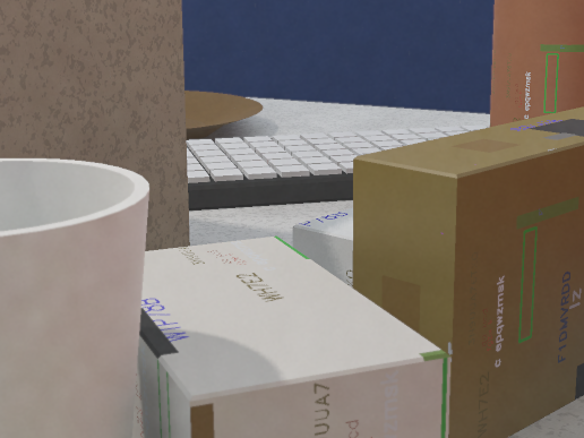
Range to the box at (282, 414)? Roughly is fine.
24 centimeters.
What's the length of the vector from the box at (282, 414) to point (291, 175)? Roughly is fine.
39 centimeters.
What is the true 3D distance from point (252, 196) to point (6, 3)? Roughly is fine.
27 centimeters.
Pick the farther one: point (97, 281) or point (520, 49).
Point (520, 49).
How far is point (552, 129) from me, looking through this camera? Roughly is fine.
36 centimeters.
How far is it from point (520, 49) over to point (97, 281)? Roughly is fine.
35 centimeters.
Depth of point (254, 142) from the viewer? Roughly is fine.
71 centimeters.
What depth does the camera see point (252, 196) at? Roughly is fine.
61 centimeters.
